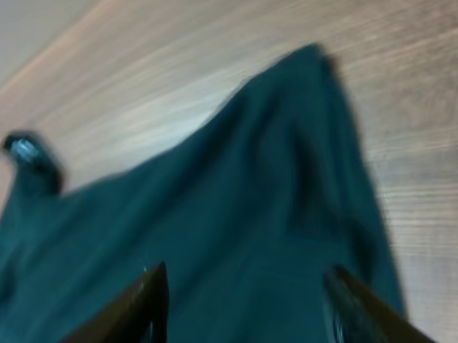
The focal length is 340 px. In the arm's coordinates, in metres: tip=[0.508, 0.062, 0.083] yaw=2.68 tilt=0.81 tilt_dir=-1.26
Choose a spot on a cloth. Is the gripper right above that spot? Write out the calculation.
Cloth: pixel (247, 207)
Spot straight below the gripper: (365, 239)
Gap right in the picture ≈ -0.076 m
Gap up in the picture ≈ 0.014 m
Picture right, in the arm's axes = (cos(yaw), sin(yaw)) = (cos(2.68), sin(2.68)) = (-0.895, 0.445)
Picture up, in the arm's axes = (-sin(yaw), cos(yaw)) = (-0.445, -0.895)
Move = gap right × picture right + gap up × picture up = -0.076 × (-0.895, 0.445) + 0.014 × (-0.445, -0.895) = (0.062, -0.046) m
Goal = tip + move = (0.508, 0.062) + (0.062, -0.046) = (0.570, 0.016) m
Length of the move = √(0.062² + (-0.046)²) = 0.077 m
Lined up (within 0.02 m)? 0.077 ≥ 0.02, so no
